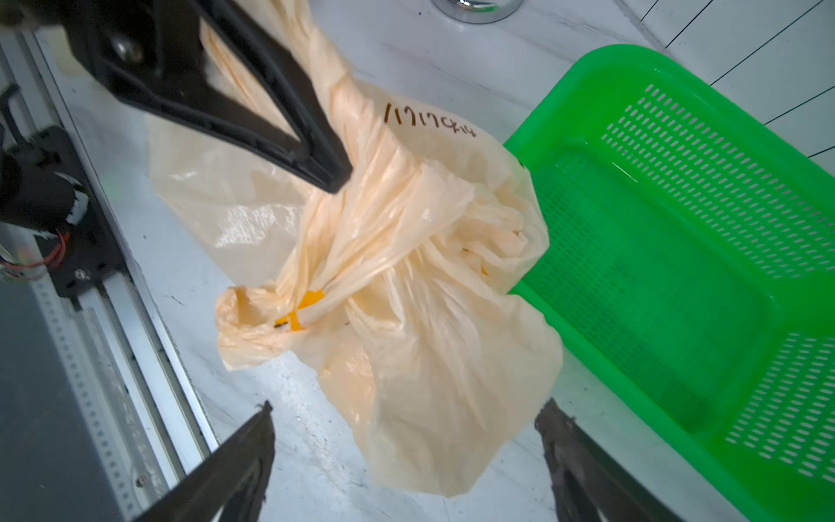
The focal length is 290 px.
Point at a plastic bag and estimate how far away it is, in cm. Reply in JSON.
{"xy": [415, 314], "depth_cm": 11.7}
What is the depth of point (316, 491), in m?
0.291
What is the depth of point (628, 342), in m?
0.322
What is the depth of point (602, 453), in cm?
7.2
